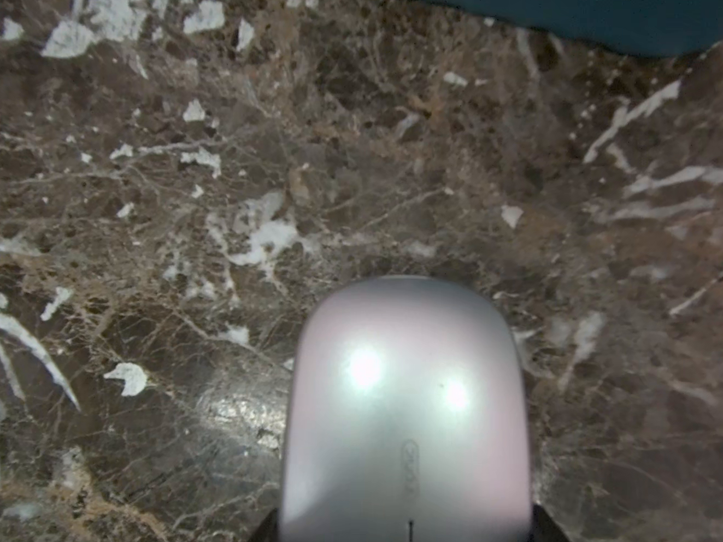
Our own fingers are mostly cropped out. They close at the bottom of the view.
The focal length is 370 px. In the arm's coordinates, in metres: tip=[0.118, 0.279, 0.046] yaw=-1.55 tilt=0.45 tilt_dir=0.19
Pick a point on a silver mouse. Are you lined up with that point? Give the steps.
Silver mouse: at (405, 512)
Where the gripper would land: (401, 530)
Error right in the picture ~ 0.002 m
Error up in the picture ~ 0.012 m
Picture right, in the arm's axes = (cos(yaw), sin(yaw)) = (cos(-1.55), sin(-1.55)) = (0.021, -1.000)
Picture up, in the arm's axes = (-sin(yaw), cos(yaw)) = (1.000, 0.021)
Move = error right * picture right + error up * picture up = 0.002 * (0.021, -1.000) + 0.012 * (1.000, 0.021) = (0.012, -0.002) m
Target = tip + move = (0.118, 0.279) + (0.012, -0.002) = (0.130, 0.277) m
Distance to move = sqrt(0.012**2 + (-0.002)**2) = 0.012 m
Lined up (within 0.02 m)? 0.012 < 0.02, so yes
